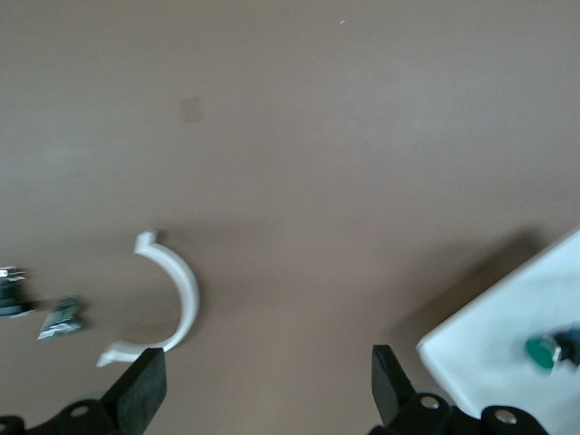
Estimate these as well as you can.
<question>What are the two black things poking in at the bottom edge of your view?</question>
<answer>Your gripper's fingers</answer>
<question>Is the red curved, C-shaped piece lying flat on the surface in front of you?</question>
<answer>The curved piece is white, not red</answer>
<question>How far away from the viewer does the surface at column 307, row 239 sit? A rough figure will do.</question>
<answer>About 0.47 m.</answer>
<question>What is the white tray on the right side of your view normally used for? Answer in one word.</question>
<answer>Holding</answer>
